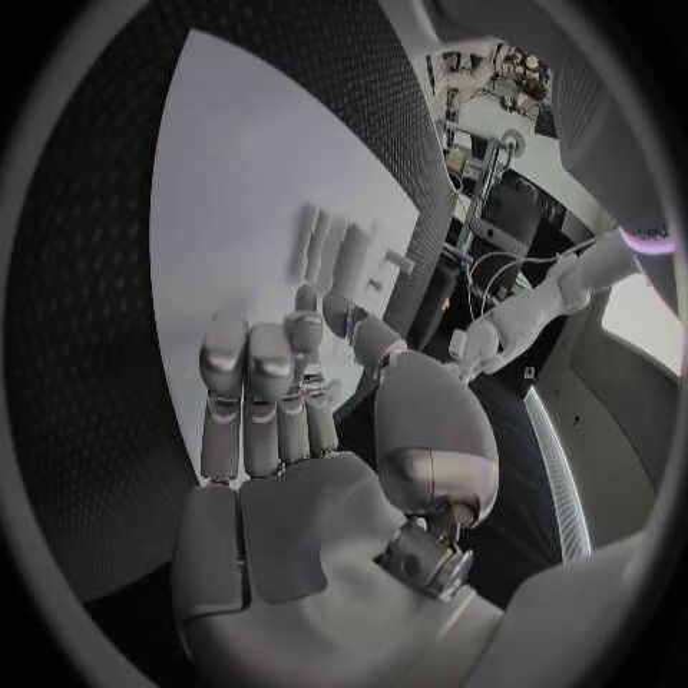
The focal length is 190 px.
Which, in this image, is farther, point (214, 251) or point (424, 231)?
point (424, 231)

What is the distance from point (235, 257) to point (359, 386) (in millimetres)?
443

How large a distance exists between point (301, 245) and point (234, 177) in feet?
0.244

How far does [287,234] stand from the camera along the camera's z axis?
13.9 centimetres

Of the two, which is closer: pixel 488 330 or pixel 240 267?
pixel 240 267

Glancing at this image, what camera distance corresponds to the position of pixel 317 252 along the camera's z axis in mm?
172

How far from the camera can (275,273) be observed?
0.149 meters

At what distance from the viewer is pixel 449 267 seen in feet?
4.113

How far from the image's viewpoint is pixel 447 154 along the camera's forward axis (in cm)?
98.8

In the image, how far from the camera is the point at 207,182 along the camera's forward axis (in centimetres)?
7.9

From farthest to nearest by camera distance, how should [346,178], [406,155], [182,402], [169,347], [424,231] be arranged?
[424,231], [406,155], [346,178], [182,402], [169,347]

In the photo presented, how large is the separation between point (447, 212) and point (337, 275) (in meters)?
0.546

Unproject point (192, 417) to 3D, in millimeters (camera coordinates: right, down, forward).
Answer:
(-128, 53, 135)

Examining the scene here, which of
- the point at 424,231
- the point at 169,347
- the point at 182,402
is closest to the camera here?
the point at 169,347

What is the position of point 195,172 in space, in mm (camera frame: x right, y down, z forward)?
(-78, -74, 71)

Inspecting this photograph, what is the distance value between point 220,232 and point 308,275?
0.297 feet

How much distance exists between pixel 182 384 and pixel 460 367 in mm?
473

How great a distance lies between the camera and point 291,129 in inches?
3.86

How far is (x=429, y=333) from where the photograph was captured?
1.532 metres

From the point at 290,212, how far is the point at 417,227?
0.322 metres

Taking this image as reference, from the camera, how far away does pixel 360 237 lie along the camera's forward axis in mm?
167

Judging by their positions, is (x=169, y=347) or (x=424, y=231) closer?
(x=169, y=347)

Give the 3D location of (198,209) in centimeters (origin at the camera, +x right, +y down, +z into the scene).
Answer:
(-8.0, -6.1, 8.2)
